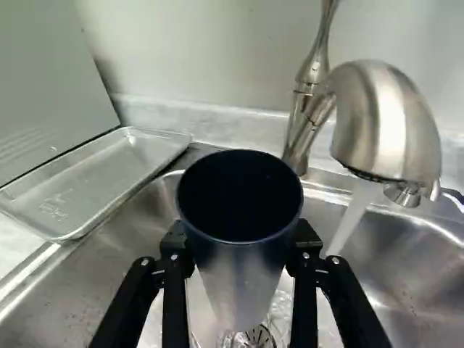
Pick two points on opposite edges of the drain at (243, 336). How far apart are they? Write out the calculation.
True span ~ 9.1 cm
Edge pixels: (224, 336), (272, 336)
Span in pixels = 272 - 224 = 48 px
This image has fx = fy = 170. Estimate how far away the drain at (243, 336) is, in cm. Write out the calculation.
Distance = focal length * true span / span in pixels = 170 * 9.1 / 48 = 32.2 cm
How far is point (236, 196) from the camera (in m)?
0.17
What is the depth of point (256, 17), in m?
0.31
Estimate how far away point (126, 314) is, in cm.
8.9
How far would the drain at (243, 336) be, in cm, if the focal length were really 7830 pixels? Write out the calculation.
Distance = focal length * true span / span in pixels = 7830 * 9.1 / 48 = 1484.4 cm
